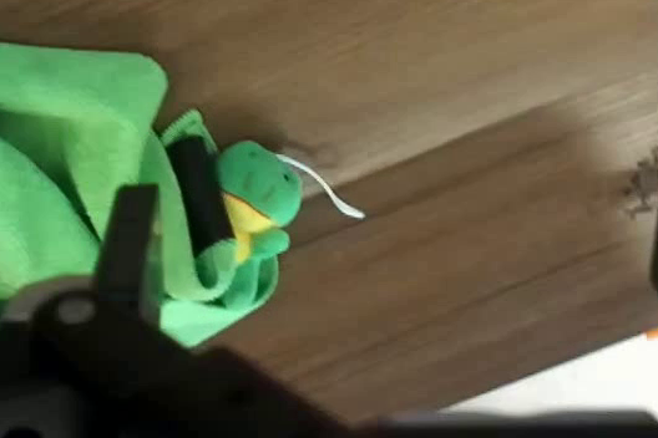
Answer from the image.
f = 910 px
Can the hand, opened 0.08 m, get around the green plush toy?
Yes.
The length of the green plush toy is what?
Roughly 0.052 m at its longest.
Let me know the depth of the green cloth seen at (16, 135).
Depth: 0.377 m.
